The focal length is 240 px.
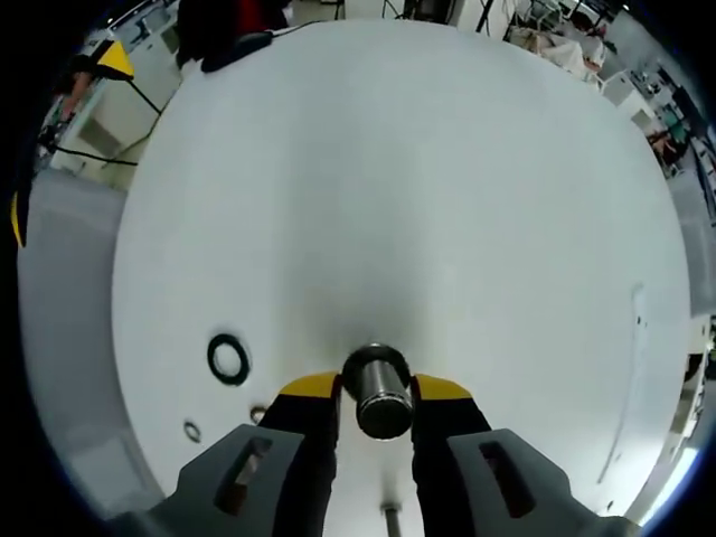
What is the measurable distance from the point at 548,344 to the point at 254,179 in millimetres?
246

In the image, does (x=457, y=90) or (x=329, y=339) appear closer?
(x=329, y=339)

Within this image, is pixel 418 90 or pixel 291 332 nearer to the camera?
pixel 291 332

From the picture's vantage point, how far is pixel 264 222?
14.4 cm

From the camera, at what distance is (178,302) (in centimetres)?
13.5

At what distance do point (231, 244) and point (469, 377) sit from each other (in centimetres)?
17.7

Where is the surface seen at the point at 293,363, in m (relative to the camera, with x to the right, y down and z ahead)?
(-0.043, 0.053, 0.130)

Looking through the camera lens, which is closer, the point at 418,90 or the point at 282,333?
the point at 282,333

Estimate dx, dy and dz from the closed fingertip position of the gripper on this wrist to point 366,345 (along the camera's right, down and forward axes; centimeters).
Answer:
(-0.4, -2.1, 0.5)

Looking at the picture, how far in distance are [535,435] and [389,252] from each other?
186 millimetres

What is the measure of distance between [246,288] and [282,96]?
0.573ft

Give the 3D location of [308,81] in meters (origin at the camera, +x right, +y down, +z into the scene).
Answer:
(-0.056, -0.185, 0.168)

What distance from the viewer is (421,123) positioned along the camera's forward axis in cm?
15.8

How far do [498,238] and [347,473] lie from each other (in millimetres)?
189

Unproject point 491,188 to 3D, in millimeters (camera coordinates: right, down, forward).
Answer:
(92, -62, 149)

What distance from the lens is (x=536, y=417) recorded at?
12.1 cm

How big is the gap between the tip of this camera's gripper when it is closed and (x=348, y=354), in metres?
0.022

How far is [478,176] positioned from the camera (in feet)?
0.494

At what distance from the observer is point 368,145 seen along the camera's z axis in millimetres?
154

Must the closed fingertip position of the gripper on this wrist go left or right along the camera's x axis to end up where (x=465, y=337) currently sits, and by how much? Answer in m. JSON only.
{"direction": "right", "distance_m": 0.057}

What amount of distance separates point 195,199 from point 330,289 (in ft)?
0.443

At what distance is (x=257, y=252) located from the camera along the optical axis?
14.1cm

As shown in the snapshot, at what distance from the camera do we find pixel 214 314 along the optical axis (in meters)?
0.134

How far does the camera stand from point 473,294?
0.137 metres

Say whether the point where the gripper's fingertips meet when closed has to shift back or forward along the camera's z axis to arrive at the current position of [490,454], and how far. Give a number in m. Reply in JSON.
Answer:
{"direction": "back", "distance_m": 0.079}
